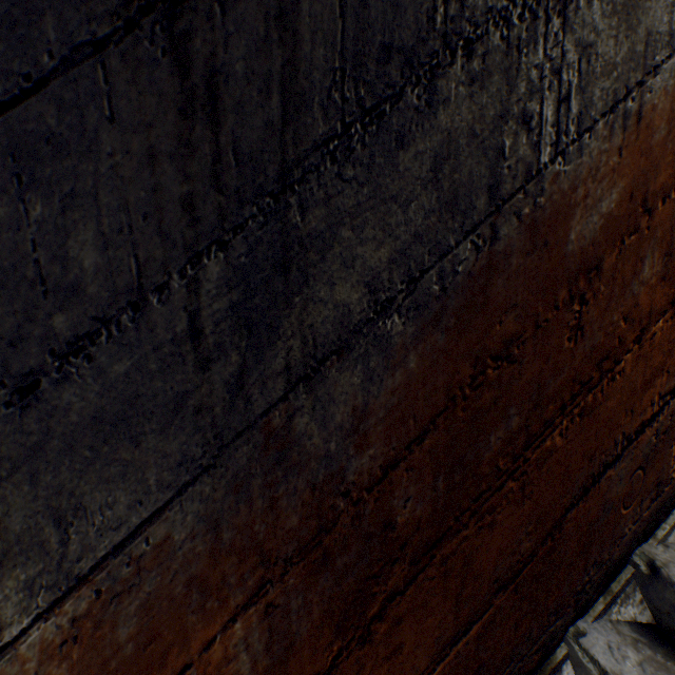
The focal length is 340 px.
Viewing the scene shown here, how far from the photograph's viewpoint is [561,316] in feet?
2.58

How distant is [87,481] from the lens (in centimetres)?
53

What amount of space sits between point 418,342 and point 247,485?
419mm

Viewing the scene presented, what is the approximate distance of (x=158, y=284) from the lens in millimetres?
512

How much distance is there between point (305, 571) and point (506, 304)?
2.27 ft

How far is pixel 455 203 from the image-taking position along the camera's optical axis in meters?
0.65

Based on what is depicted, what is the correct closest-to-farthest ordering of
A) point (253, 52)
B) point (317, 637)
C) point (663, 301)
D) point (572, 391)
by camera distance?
point (253, 52) → point (317, 637) → point (572, 391) → point (663, 301)

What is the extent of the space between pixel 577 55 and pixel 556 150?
7.2 inches

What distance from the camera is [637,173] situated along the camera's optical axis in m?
0.79

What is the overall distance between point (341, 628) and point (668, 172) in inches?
51.3

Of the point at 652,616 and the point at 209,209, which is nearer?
the point at 209,209

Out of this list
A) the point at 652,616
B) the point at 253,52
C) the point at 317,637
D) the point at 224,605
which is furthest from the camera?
the point at 652,616

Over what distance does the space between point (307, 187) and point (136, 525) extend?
63cm

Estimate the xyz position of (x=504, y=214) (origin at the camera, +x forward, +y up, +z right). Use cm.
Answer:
(69, 25, 34)

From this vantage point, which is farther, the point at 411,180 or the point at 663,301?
the point at 663,301

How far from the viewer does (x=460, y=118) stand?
624 mm

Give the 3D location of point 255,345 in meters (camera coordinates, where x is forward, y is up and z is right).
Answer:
(0.57, -0.01, -0.14)

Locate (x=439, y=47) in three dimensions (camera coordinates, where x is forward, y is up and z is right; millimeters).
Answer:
(589, 506, 178)

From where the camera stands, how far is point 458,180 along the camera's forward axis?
2.11ft

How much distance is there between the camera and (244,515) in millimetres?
617

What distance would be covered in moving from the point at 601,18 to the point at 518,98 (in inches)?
10.4

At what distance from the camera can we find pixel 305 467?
0.64 meters

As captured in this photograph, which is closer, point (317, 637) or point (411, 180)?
point (411, 180)
